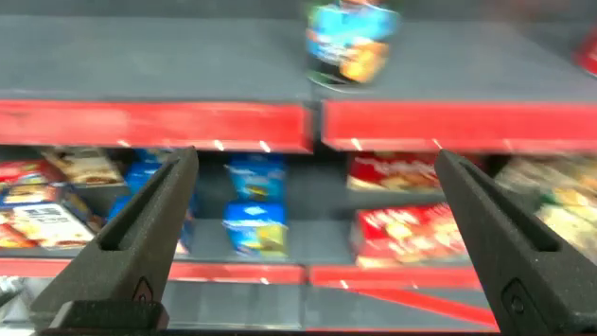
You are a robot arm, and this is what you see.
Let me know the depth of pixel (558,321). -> It's roughly 65 millimetres from the lens.
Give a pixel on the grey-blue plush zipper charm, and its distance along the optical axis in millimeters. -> I can't see the grey-blue plush zipper charm here.
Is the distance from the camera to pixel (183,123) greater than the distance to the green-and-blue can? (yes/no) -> yes
